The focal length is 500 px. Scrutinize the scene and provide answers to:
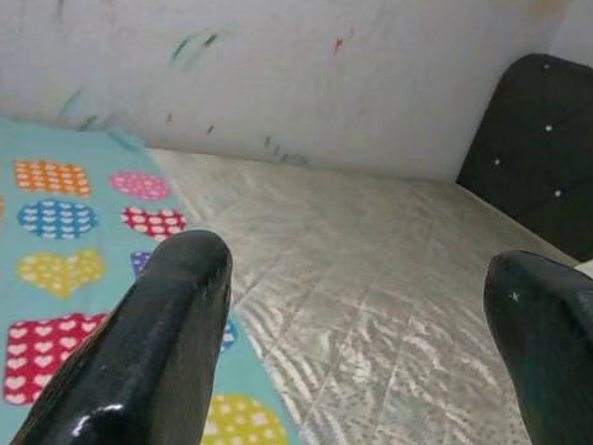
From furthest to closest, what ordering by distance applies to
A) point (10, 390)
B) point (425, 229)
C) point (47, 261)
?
point (425, 229) > point (47, 261) > point (10, 390)

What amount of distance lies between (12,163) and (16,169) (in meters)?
0.03

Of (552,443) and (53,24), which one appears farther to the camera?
(53,24)

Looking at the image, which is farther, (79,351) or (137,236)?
(137,236)

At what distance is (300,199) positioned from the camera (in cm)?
132.0

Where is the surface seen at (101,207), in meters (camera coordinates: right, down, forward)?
(-0.367, -0.028, 0.966)

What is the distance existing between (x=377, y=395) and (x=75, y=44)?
3.365 feet

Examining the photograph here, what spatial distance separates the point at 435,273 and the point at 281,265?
0.39m

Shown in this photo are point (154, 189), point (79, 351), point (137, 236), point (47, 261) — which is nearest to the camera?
point (79, 351)

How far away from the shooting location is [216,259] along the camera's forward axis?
0.300 feet

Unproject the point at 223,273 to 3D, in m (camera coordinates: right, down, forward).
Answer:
(-0.014, 0.010, 0.095)

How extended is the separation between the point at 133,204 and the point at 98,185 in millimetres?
89

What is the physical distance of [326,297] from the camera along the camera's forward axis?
0.92m

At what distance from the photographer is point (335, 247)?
1.12m

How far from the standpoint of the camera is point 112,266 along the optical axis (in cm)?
81.5

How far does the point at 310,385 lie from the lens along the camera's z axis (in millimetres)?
701

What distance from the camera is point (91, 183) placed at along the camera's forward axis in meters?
1.04

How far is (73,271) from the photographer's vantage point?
2.549 feet

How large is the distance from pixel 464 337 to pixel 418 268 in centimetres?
24.7

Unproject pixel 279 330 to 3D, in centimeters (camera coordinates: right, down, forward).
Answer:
(-2.7, 17.2, 79.2)

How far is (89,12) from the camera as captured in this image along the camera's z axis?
1.17 meters

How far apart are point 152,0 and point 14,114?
16.42 inches
